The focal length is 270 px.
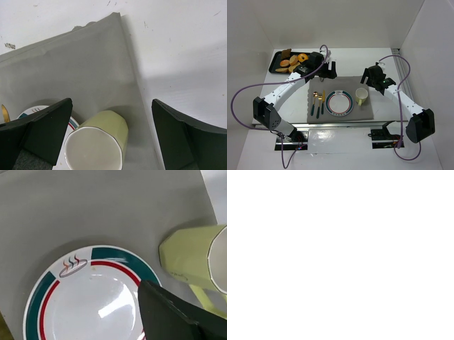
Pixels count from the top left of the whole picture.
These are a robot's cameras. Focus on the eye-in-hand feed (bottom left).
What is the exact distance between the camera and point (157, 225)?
406 millimetres

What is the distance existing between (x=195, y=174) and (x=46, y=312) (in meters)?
0.303

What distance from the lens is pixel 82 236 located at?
35.9 centimetres

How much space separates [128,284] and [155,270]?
47 millimetres

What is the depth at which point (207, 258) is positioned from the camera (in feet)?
1.014

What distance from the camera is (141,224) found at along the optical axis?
0.395m

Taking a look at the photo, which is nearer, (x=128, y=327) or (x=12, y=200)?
(x=12, y=200)

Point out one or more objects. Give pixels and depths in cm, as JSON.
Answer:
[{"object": "grey cloth mat", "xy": [60, 181], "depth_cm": 33.8}]

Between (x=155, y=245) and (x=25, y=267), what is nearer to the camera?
(x=25, y=267)

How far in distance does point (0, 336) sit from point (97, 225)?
0.188 metres

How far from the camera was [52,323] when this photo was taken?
0.342 meters

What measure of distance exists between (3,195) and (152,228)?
0.210 metres

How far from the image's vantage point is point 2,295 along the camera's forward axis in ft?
1.051

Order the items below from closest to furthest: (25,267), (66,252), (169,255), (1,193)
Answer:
(1,193) → (25,267) → (66,252) → (169,255)

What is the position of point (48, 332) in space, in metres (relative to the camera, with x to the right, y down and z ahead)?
(-0.083, 0.099, 0.339)

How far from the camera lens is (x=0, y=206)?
1.019ft

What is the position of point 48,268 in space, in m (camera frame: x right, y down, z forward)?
(-0.079, 0.017, 0.322)

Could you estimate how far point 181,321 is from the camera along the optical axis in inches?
3.66
